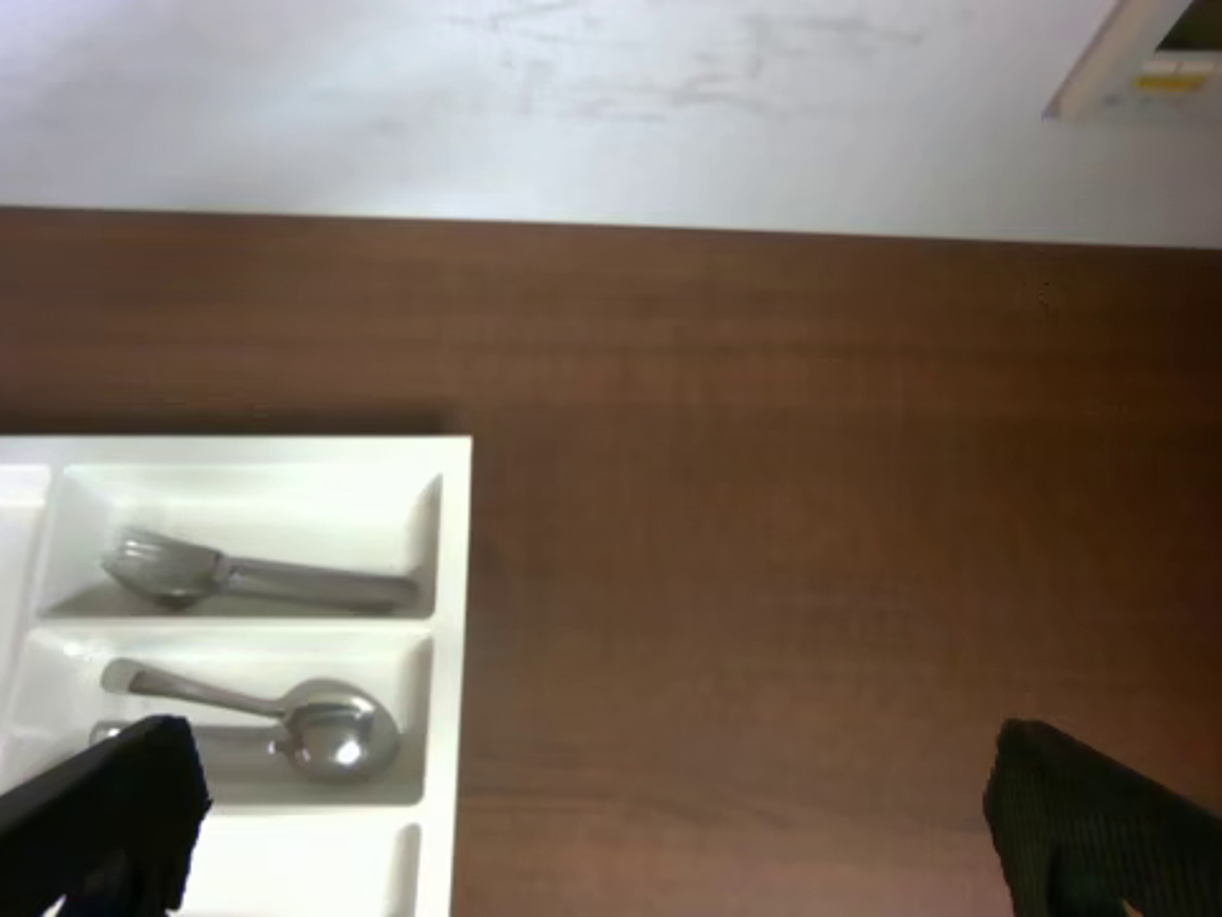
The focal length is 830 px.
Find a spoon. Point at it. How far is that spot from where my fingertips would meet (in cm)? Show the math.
Where the fingertips would meet: pixel (583, 759), depth ≈ 9.5 cm
Spoon: pixel (166, 569), depth ≈ 53.2 cm
Ahead = object depth − fingertip depth = 53.2 − 9.5 = 43.7 cm
Right of the fingertips ≈ -27.1 cm
Down from the fingertips ≈ 3.9 cm
Straight-line distance = √(ahead² + right² + down²) = √(43.7² + (-27.1)² + 3.9²) = 51.6 cm
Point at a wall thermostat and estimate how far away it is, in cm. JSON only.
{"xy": [1190, 59], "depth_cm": 46.6}
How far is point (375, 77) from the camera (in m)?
0.518
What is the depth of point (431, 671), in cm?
47.7
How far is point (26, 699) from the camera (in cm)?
47.6
